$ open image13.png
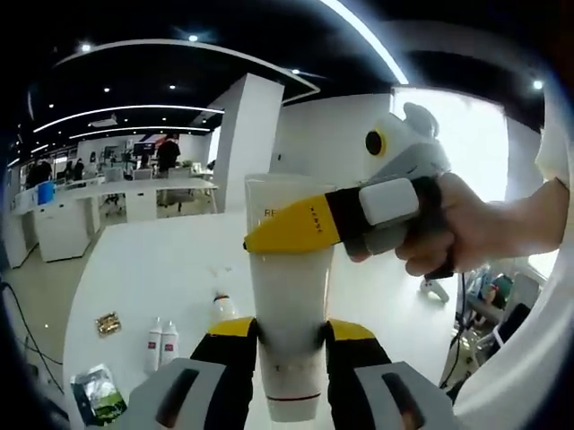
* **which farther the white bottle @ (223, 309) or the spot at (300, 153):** The spot at (300, 153).
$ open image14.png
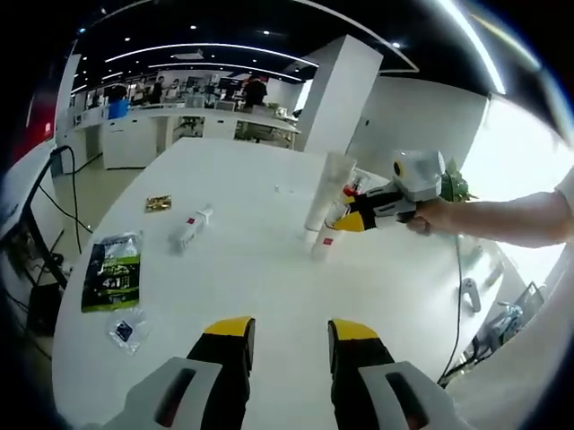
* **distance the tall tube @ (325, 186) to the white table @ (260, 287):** 0.20 m.
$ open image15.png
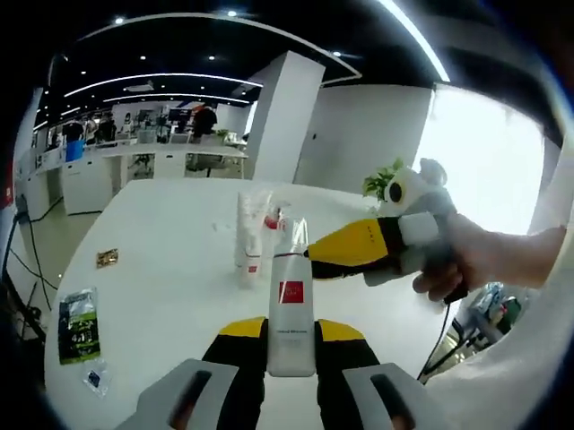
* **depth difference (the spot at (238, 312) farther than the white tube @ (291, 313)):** 0.20 m.
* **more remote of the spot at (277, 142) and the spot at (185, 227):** The spot at (277, 142).
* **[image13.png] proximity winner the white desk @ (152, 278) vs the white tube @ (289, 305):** The white tube.
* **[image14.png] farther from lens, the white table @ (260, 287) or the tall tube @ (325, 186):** The tall tube.
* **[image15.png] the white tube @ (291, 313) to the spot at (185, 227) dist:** 0.50 m.
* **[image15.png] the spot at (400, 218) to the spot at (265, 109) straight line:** 2.83 m.
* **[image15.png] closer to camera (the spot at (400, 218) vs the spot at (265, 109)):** The spot at (400, 218).
